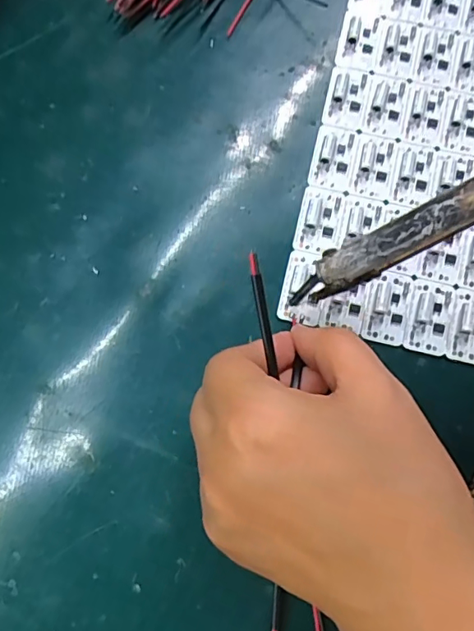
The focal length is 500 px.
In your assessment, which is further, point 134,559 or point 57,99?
point 57,99

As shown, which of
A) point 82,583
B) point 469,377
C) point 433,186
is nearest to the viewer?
point 82,583

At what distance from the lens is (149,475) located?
216 millimetres

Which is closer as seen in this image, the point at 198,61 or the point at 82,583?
the point at 82,583

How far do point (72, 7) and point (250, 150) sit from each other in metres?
0.12

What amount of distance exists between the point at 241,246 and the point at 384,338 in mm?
81

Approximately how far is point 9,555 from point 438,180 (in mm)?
267

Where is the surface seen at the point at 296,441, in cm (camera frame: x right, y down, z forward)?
(1.8, 3.8, 14.8)

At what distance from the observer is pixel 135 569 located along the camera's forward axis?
205 mm

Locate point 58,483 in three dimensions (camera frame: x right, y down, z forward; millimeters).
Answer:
(-79, 74, 211)

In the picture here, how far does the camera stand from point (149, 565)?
20.6cm

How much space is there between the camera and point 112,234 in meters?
0.25

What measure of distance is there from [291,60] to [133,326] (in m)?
0.17

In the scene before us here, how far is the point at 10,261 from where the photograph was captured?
0.792 ft

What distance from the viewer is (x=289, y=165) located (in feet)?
0.85

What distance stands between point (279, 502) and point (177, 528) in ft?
0.26

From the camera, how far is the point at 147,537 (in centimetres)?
20.8

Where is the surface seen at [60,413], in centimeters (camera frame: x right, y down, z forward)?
(-8.0, 4.5, 22.0)

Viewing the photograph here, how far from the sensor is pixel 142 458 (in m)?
0.22

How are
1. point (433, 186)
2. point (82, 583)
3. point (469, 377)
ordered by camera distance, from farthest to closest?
point (433, 186), point (469, 377), point (82, 583)

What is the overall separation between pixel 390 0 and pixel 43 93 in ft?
0.62

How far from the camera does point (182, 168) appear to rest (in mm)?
257

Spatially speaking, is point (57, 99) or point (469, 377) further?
point (57, 99)
